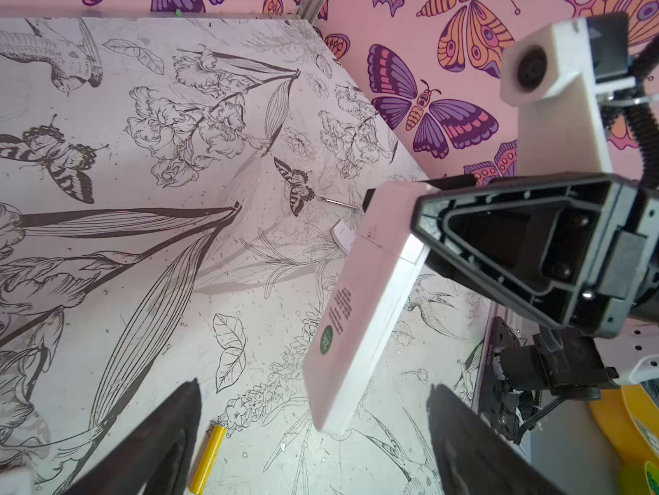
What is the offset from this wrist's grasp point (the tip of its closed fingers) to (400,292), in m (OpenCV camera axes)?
(0.039, -0.029, 0.039)

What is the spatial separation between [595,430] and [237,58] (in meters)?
0.973

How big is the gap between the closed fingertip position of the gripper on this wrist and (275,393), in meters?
0.208

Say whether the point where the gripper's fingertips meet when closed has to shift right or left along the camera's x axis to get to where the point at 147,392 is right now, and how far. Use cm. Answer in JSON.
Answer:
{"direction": "left", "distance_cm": 14.2}

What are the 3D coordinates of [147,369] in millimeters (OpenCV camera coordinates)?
(-152, 95, 225)

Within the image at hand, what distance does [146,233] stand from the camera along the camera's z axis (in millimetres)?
263

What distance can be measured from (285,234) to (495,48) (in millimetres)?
538

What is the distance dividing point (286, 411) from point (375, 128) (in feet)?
1.767

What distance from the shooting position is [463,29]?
1.818 feet

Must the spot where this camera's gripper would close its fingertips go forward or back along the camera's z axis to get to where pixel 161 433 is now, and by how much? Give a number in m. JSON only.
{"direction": "back", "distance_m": 0.024}

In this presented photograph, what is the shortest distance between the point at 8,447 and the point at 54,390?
0.110ft

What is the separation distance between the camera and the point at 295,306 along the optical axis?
328mm

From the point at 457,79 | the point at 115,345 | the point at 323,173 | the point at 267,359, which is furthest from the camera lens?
the point at 457,79

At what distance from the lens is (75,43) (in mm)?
292

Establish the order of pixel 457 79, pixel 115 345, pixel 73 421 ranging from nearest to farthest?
pixel 73 421, pixel 115 345, pixel 457 79

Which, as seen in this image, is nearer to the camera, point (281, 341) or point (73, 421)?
point (73, 421)

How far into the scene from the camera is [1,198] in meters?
0.208

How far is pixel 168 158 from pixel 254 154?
0.112m

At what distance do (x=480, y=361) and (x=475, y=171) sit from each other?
0.397 meters

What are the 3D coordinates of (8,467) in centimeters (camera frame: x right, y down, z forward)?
(-20.3, 13.0, 16.5)

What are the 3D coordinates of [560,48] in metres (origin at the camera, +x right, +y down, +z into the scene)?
(0.113, -0.091, 0.142)

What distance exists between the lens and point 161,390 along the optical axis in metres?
0.225

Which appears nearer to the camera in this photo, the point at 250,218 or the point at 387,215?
the point at 387,215

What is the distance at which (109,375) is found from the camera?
0.686 feet

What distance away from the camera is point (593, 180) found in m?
0.118

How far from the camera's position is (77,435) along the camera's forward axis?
0.615ft

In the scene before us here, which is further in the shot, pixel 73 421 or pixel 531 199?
pixel 73 421
